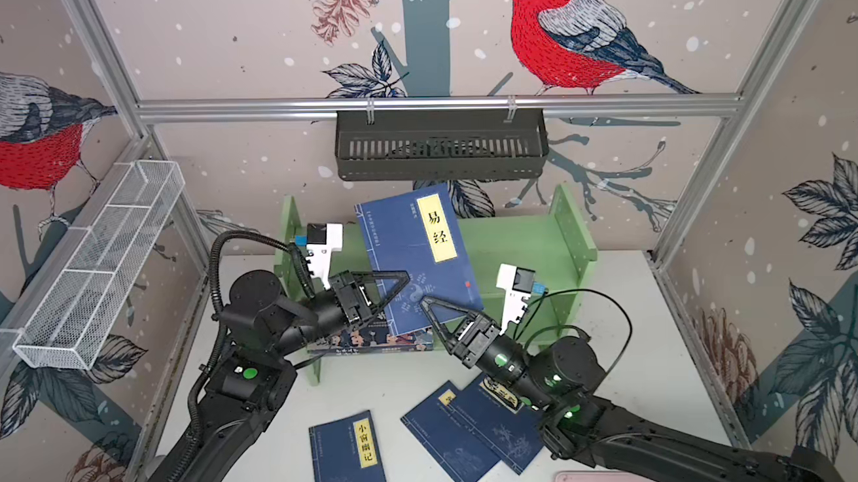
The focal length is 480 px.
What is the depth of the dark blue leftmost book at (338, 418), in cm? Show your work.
Actual size ≈ 12.2 cm
Opposite edges: (308, 428), (369, 409)
Apparent size = √((369 − 308)² + (428 − 409)²) = 64 px
Depth = focal length × actual size ÷ apparent size = 480 × 12.2 ÷ 64 = 91.5 cm
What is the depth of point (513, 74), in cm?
93.1
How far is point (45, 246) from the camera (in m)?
0.748
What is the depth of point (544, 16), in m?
0.850
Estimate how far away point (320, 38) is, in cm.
87.3
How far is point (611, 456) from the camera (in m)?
0.544
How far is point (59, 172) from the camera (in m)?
0.781
